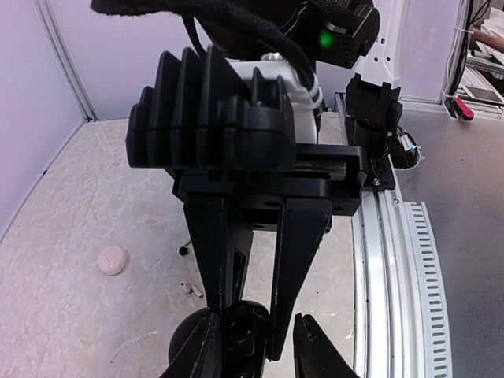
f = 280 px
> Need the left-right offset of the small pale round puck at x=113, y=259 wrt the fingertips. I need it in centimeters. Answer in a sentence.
The lateral offset of the small pale round puck at x=113, y=259 from the gripper fingertips is 21.1 centimeters left.
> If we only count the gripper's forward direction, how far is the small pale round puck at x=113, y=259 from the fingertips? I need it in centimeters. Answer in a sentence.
In the gripper's forward direction, the gap from the tips to the small pale round puck at x=113, y=259 measures 23.0 centimeters.
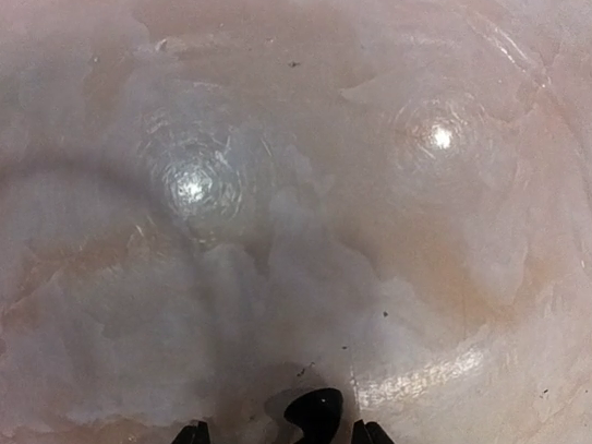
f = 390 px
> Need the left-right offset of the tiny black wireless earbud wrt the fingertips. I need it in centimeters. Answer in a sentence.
The lateral offset of the tiny black wireless earbud from the gripper fingertips is 0.9 centimeters right.
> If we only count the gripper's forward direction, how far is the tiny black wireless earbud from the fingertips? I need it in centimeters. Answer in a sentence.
In the gripper's forward direction, the gap from the tips to the tiny black wireless earbud measures 0.7 centimeters.
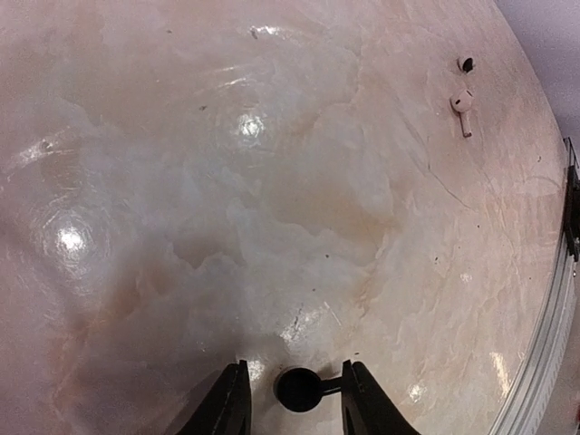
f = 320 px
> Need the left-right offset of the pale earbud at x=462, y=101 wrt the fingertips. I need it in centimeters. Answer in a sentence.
The lateral offset of the pale earbud at x=462, y=101 from the gripper fingertips is 11.7 centimeters right.
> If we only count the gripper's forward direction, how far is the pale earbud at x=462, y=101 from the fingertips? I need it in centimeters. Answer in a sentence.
In the gripper's forward direction, the gap from the tips to the pale earbud at x=462, y=101 measures 14.1 centimeters.
